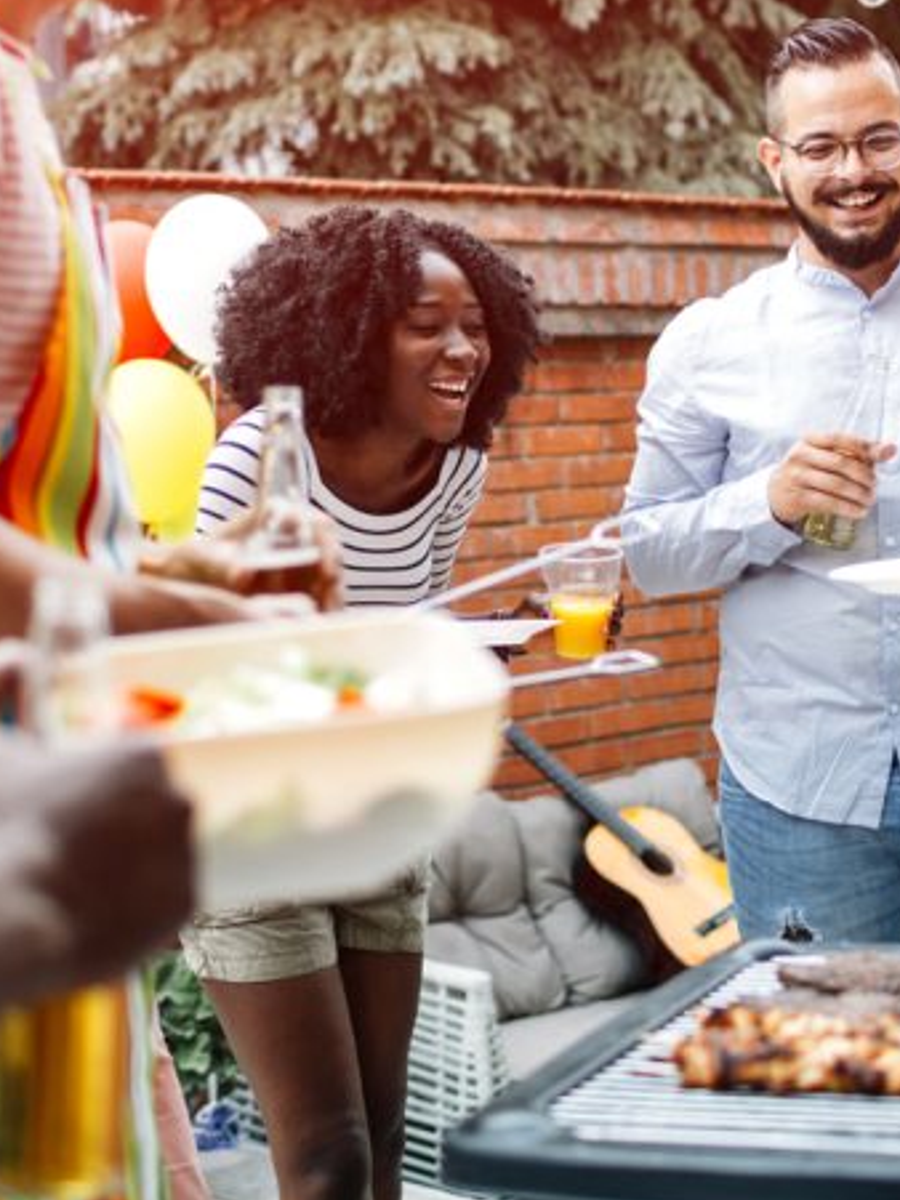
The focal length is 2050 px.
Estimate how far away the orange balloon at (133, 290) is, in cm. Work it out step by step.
Edges: (132, 219), (145, 358)
True size ≈ 30.6 cm
Size in the image = √((145 - 132)² + (358 - 219)²) = 140 px
Depth = focal length · true size / size in the image = 2050 · 30.6 / 140 = 448.1 cm
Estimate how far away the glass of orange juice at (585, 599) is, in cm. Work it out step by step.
Edges: (581, 539), (581, 662)
True size ≈ 20.0 cm
Size in the image = 662 - 539 = 123 px
Depth = focal length · true size / size in the image = 2050 · 20.0 / 123 = 333.3 cm
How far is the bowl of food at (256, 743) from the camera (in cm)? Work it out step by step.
Edges: (95, 729), (510, 681)
True size ≈ 23.1 cm
Size in the image = √((510 - 95)² + (729 - 681)²) = 418 px
Depth = focal length · true size / size in the image = 2050 · 23.1 / 418 = 113.3 cm
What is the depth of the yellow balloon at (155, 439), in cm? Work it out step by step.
Edges: (142, 358), (185, 538)
True size ≈ 35.4 cm
Size in the image = √((185 - 142)² + (538 - 358)²) = 185 px
Depth = focal length · true size / size in the image = 2050 · 35.4 / 185 = 392.3 cm
